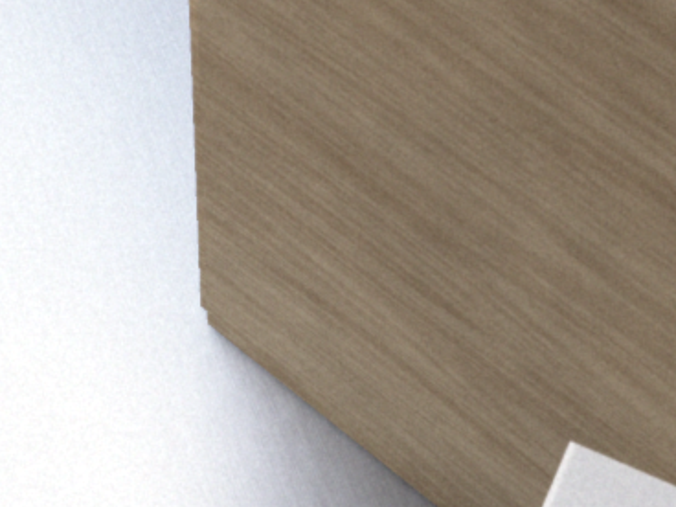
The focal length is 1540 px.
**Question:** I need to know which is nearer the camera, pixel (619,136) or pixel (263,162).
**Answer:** Pixel (619,136)

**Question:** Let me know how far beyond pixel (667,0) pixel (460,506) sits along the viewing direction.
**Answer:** 22.9 centimetres

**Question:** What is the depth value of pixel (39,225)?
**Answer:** 58.8 centimetres

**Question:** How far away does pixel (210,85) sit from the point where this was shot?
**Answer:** 44.4 centimetres

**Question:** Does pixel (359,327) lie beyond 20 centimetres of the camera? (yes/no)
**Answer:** Yes

